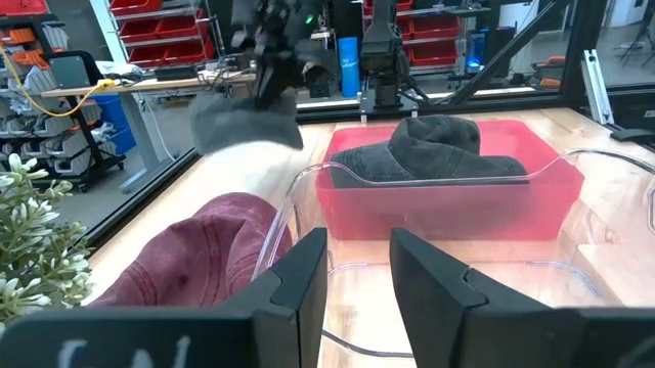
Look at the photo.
does the point at (626, 188) sit further than 30cm away from the lens Yes
Roughly how far is the point at (224, 264) from the point at (282, 37) in the actual scene? Reply in plain English. The point at (224, 264) and the point at (282, 37) are 29.8cm apart.
Tell me: the point at (418, 189) or the point at (227, 119), which is nearer the camera? Reply in plain English. Of the point at (227, 119) and the point at (418, 189), the one nearer the lens is the point at (418, 189).
Distance of the point at (282, 37) from the lens? Reply in plain English. In camera coordinates, the point at (282, 37) has a depth of 43.2cm.
How far away does the point at (621, 70) sit from the point where this was shot? Reply in plain English. Relative to the camera, the point at (621, 70) sits at a depth of 332.0cm.
Identify whichever of the point at (492, 295) and the point at (224, 264) lies farther from the camera. Reply in plain English. From the camera's viewpoint, the farther of the point at (492, 295) and the point at (224, 264) is the point at (224, 264).
